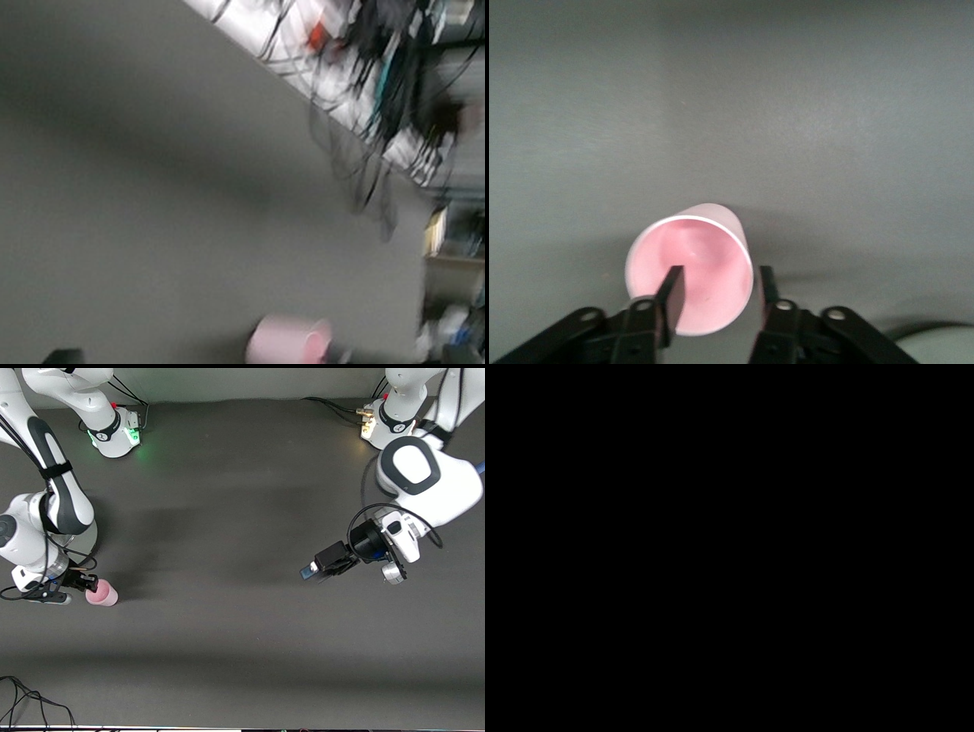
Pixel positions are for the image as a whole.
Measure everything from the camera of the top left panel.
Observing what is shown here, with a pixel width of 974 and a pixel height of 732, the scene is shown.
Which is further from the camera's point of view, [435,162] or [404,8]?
[435,162]

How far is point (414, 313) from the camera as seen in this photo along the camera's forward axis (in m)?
1.391

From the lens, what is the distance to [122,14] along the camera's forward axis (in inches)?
23.98

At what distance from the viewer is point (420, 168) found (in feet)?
4.473

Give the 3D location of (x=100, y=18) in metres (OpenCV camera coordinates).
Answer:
(-0.133, -0.157, 0.588)

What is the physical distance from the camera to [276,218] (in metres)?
0.862

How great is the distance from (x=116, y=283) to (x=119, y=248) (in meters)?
0.034

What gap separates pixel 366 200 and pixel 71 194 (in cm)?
68.6

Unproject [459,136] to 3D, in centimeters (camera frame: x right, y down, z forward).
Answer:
(48.0, -9.9, 130.5)

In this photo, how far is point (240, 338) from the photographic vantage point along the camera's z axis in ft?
2.611

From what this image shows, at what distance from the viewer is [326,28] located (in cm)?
97.2

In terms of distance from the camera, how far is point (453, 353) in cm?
14.0

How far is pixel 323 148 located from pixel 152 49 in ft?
1.355

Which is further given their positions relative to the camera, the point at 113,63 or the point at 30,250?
the point at 113,63

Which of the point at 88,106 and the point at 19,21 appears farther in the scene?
the point at 88,106

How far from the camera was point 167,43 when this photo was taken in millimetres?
664

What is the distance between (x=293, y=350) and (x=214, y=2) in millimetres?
446

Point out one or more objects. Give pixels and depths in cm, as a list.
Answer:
- distant cup (290, 350): 78.2 cm
